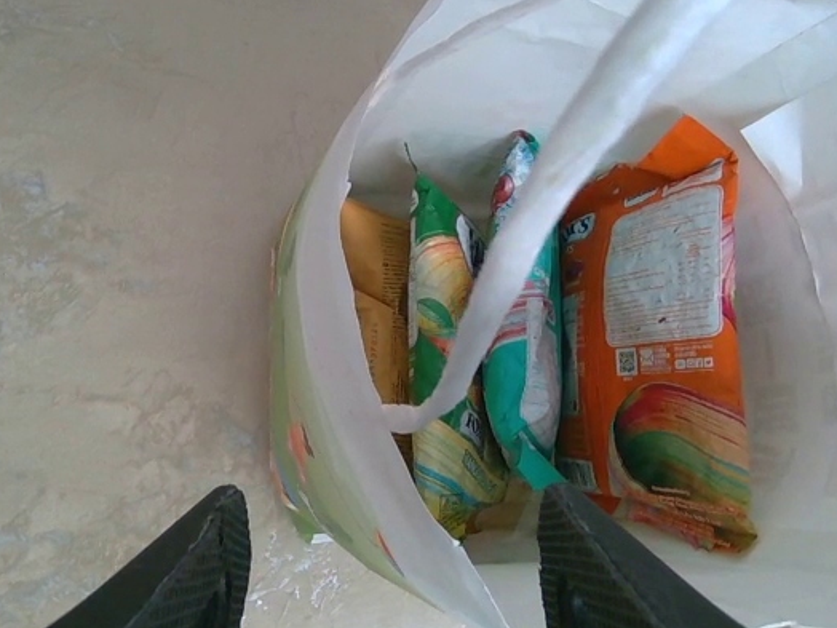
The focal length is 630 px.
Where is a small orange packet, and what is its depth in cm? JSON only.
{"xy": [652, 440], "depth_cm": 25.5}
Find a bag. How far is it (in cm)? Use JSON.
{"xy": [553, 23], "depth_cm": 19.9}
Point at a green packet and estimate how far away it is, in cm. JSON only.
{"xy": [460, 470], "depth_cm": 25.4}
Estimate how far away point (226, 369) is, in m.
0.36
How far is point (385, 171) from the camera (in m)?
0.30
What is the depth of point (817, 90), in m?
0.21
